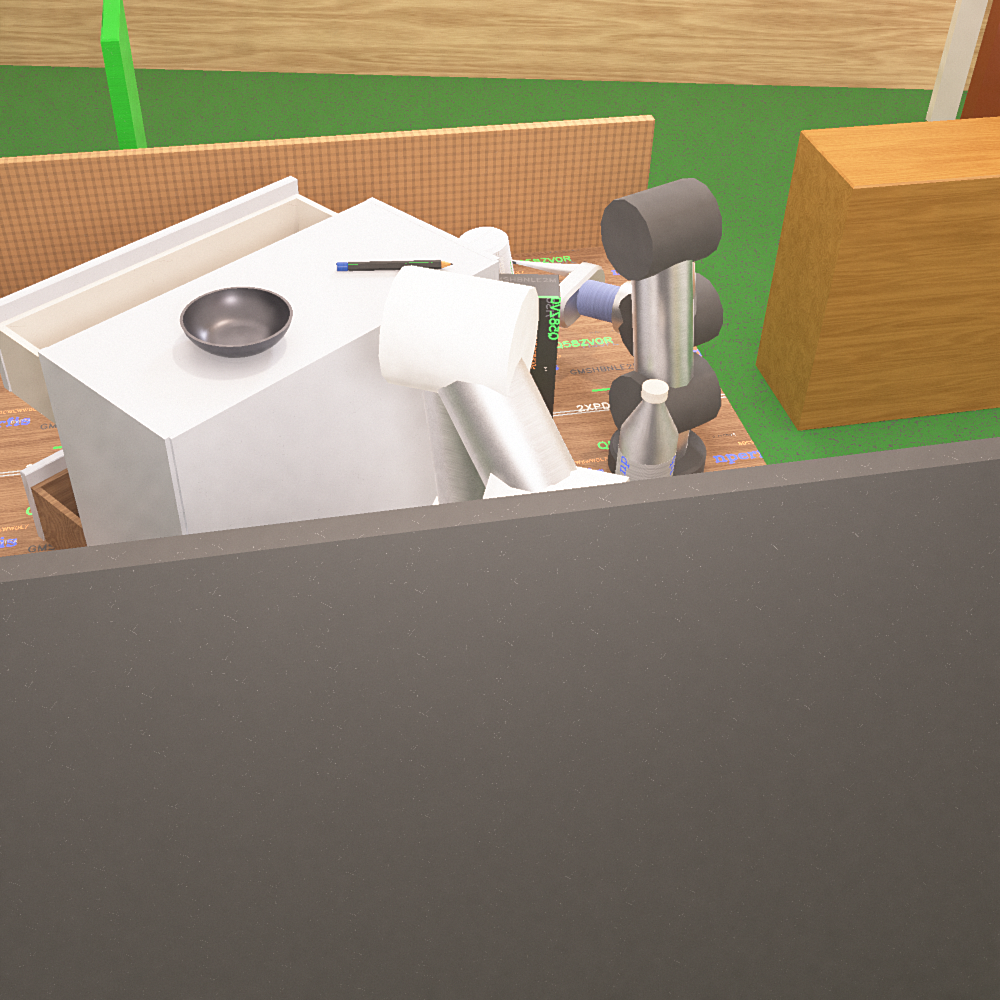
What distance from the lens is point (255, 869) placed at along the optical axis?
861mm

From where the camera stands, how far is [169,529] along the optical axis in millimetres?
1203

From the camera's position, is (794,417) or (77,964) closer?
(77,964)

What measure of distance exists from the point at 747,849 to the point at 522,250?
131.9 cm

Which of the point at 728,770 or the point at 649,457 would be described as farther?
the point at 649,457

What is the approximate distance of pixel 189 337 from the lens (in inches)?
46.70

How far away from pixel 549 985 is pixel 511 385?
19.95 inches

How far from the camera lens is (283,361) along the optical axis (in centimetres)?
121.1

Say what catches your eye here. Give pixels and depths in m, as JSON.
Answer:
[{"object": "bowl", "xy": [237, 321], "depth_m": 1.253}]

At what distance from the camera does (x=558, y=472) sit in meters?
1.04

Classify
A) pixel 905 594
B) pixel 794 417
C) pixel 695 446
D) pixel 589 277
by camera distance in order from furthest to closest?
pixel 794 417 → pixel 589 277 → pixel 695 446 → pixel 905 594

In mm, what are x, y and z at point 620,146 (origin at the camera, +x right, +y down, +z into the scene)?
(194, -568, 2009)

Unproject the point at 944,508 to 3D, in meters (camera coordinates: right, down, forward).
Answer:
(0.274, 0.005, 0.771)

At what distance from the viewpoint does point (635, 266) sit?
4.809 feet

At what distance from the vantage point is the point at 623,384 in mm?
1574

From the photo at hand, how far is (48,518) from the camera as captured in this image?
1.47 m

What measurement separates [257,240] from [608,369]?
57.4cm

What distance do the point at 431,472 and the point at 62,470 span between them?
441mm
